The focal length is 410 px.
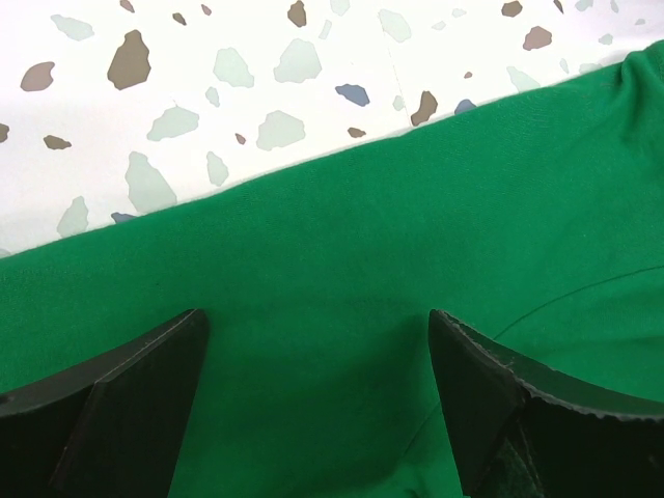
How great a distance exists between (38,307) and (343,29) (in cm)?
16.5

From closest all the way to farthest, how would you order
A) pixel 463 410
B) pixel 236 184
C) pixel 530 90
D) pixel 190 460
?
pixel 463 410
pixel 190 460
pixel 236 184
pixel 530 90

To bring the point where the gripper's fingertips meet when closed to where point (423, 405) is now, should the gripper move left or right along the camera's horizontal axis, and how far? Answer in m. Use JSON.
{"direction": "right", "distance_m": 0.042}

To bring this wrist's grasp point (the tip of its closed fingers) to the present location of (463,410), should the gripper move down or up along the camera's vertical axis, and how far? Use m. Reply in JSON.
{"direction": "down", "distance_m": 0.019}

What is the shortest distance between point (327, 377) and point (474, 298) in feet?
0.233

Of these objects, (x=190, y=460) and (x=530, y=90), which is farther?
(x=530, y=90)

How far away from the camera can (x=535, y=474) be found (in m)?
0.071

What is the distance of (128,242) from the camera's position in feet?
0.474

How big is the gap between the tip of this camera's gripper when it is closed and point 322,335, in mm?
8

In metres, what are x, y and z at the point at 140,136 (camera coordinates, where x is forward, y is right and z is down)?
(0.155, -0.076, -0.045)

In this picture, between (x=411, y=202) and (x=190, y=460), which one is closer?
(x=190, y=460)

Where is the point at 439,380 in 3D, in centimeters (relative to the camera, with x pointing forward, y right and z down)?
(13.3, 3.3, 4.2)

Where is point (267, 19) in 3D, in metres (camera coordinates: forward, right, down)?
(0.173, -0.031, -0.101)

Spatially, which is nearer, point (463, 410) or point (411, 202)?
point (463, 410)

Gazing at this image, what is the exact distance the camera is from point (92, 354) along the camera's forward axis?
0.138m

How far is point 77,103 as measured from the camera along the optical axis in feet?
0.492

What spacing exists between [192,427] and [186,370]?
27 millimetres

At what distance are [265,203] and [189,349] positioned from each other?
0.061 meters

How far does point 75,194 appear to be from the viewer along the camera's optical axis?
5.77 inches

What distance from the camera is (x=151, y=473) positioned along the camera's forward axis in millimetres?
103

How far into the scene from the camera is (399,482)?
155mm

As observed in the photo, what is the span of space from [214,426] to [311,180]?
0.099 meters

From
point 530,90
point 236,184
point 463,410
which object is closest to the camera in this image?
point 463,410

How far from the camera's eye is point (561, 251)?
7.40 inches

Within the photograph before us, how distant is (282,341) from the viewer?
148mm

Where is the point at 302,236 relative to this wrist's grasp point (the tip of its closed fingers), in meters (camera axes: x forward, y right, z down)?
(0.010, -0.006, -0.031)
